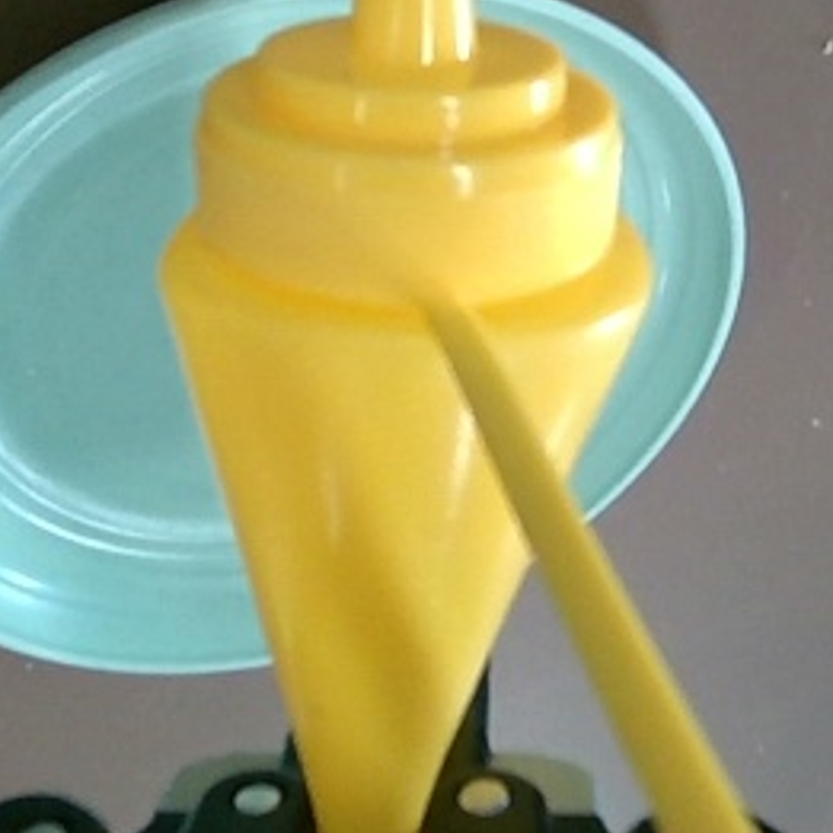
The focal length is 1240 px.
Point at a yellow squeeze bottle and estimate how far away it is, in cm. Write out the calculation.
Position in the image: (406, 145)
Edges: (200, 410), (645, 297)
Size in the image = sqrt((645 - 200)^2 + (410 - 297)^2) = 459 px
Actual size: about 4.4 cm
Distance from the camera = focal length * actual size / size in the image = 1240 * 4.4 / 459 = 11.9 cm
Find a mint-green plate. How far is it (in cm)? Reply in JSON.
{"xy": [11, 445], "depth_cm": 27.5}
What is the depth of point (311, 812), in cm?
11.7
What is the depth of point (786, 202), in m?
0.332
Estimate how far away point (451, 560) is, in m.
0.115
